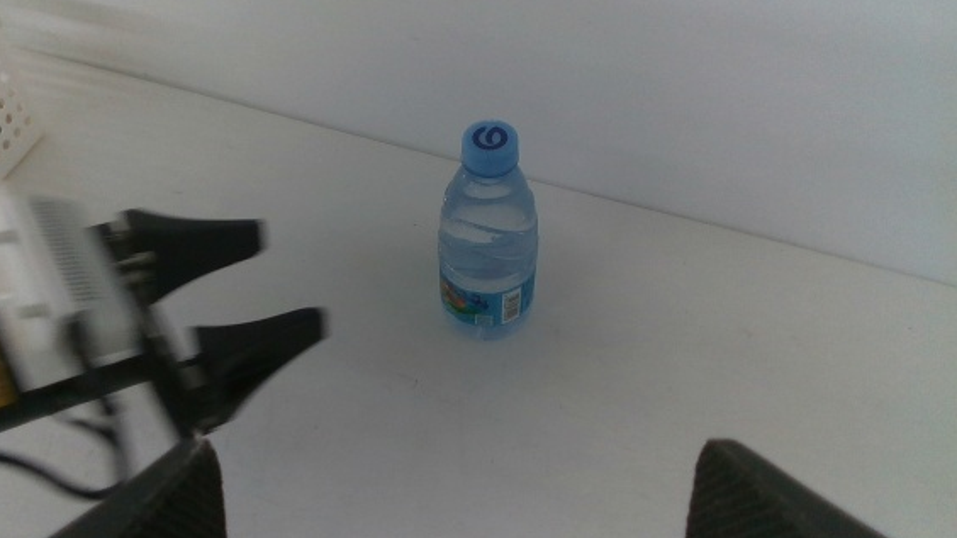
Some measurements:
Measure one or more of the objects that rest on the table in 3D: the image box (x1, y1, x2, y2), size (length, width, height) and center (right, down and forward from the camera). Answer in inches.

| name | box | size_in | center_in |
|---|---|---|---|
| blue plastic water bottle | [438, 120, 538, 339] | [2.1, 2.0, 6.6] | [0.1, -0.2, 18.8] |

